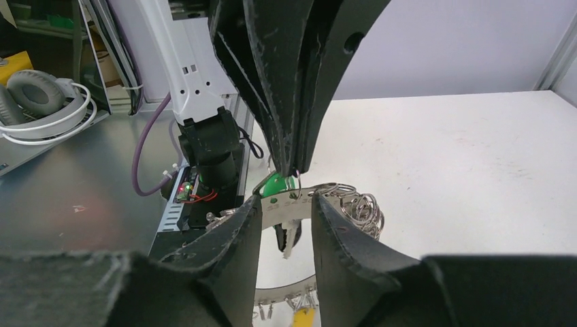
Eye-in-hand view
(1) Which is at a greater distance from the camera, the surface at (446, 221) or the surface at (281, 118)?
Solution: The surface at (446, 221) is further away.
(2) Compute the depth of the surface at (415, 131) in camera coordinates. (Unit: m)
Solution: Approximately 0.593 m.
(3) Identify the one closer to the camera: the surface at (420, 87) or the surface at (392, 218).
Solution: That's the surface at (392, 218).
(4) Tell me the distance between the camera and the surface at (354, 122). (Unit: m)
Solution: About 0.628 m from the camera.
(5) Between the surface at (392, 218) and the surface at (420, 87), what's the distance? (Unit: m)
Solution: They're about 0.431 m apart.
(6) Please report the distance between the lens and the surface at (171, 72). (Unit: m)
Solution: Maybe 0.351 m.
